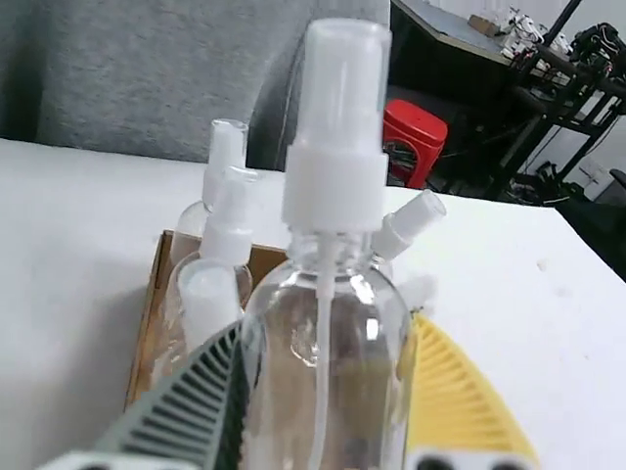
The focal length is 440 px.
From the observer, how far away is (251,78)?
411mm

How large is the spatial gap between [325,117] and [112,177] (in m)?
0.345

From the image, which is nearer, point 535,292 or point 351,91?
point 351,91

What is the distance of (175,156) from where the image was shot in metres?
0.443

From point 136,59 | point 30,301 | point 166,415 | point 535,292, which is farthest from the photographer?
point 535,292

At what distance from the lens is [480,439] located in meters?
0.078

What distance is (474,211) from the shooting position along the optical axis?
0.542 m

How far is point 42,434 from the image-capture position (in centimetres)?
22.2

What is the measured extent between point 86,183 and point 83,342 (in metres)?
0.155

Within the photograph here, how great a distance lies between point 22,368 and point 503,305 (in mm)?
389

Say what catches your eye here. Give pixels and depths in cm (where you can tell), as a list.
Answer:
- held bottle [328, 383]: 9.2 cm
- tilted bottle [406, 230]

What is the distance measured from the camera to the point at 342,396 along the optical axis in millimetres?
92

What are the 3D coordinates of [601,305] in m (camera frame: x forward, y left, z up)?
(0.483, -0.312, -0.076)

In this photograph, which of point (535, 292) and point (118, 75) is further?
point (535, 292)

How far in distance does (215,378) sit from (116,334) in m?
0.212

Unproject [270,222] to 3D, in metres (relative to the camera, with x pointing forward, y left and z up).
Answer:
(0.405, 0.041, 0.011)

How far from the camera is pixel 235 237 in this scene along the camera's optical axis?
190 millimetres

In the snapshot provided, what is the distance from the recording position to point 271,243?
1.257 feet
